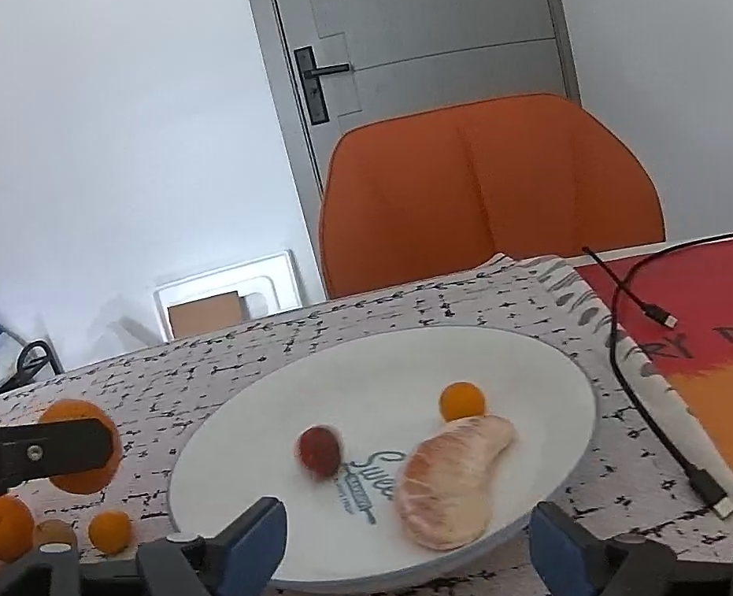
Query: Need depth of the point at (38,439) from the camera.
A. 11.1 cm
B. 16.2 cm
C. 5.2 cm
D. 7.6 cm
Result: B
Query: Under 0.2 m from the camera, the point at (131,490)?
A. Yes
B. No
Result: B
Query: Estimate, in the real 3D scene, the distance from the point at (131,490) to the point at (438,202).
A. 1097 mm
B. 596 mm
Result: B
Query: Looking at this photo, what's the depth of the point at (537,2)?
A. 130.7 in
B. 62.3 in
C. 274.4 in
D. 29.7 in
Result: B
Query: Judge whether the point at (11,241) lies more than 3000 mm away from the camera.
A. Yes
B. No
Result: B
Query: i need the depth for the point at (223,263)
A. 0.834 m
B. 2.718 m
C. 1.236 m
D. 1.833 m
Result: D
